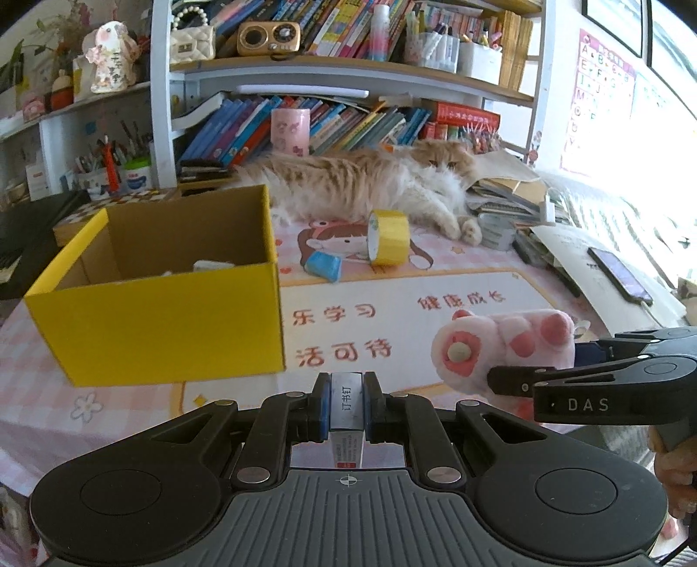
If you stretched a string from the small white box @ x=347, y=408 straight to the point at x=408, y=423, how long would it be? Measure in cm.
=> Looks like 3.5cm.
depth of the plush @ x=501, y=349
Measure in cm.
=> 19.4cm from the camera.
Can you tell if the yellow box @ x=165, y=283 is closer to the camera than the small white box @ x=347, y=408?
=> no
